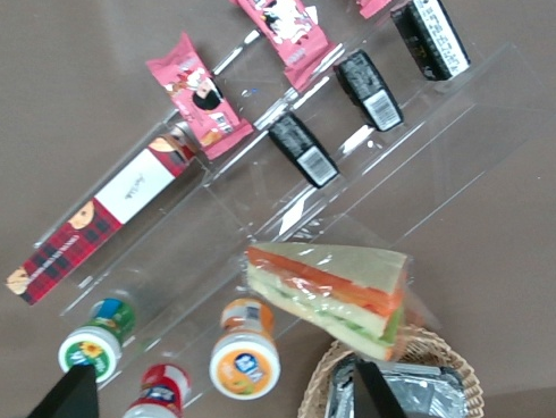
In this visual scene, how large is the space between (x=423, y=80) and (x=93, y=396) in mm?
493

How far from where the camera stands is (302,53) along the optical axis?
44.4 cm

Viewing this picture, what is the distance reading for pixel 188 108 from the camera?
0.452 metres

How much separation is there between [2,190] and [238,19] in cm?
36.1

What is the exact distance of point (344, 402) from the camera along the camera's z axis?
0.541 meters

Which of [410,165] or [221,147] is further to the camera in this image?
[410,165]

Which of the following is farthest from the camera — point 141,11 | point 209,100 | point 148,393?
point 141,11

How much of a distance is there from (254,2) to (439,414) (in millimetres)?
531

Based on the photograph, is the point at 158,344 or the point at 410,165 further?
the point at 158,344

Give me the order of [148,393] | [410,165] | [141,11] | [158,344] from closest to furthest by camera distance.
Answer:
[148,393] → [141,11] → [410,165] → [158,344]

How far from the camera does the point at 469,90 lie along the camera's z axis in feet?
1.714

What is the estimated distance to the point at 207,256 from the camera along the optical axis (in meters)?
0.560

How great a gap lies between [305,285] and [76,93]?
363 mm

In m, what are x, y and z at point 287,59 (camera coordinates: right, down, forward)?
(0.009, -0.151, 0.445)

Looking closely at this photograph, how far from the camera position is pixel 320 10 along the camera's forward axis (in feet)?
1.623

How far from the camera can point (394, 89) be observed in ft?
1.703

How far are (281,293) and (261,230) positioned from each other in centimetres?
18.4

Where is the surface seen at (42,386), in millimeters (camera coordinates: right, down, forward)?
(-340, 257, 606)

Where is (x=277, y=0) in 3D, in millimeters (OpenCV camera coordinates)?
(-1, -203, 428)

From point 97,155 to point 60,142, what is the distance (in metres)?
0.046

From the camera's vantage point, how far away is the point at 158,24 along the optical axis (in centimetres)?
49.3

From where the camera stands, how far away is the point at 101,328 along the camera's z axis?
1.373ft
